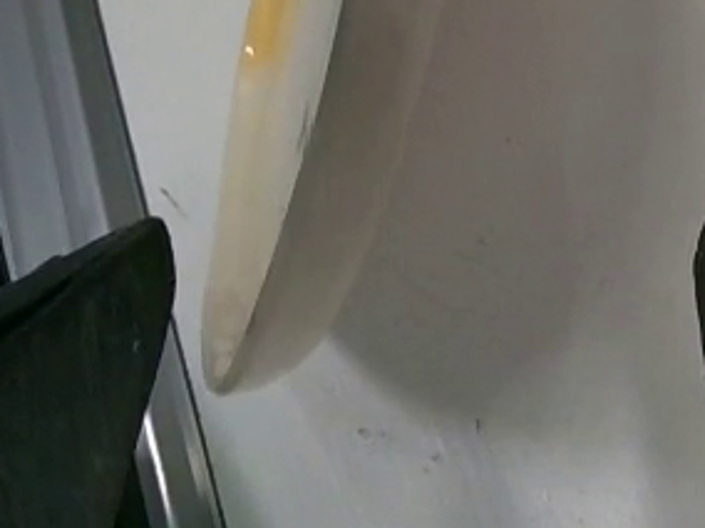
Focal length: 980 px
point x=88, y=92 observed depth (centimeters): 37.4
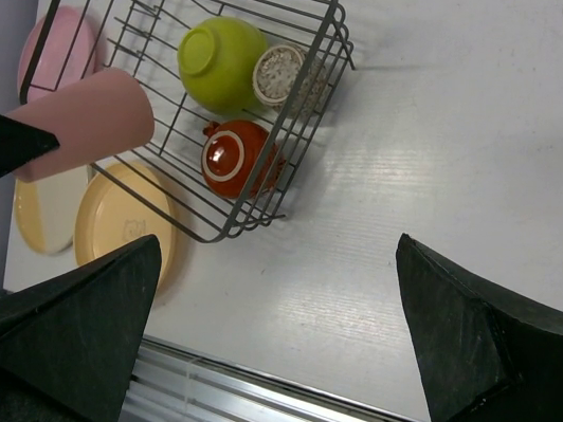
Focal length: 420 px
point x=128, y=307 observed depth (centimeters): 12.4
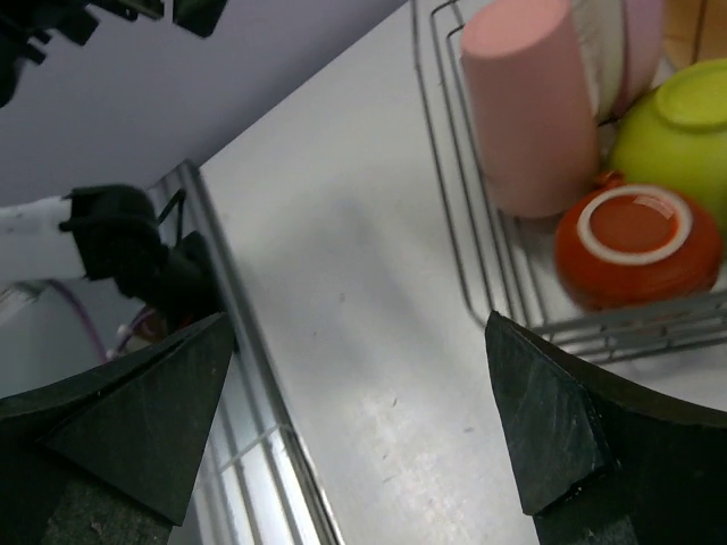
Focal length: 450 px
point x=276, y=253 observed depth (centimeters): 48.7
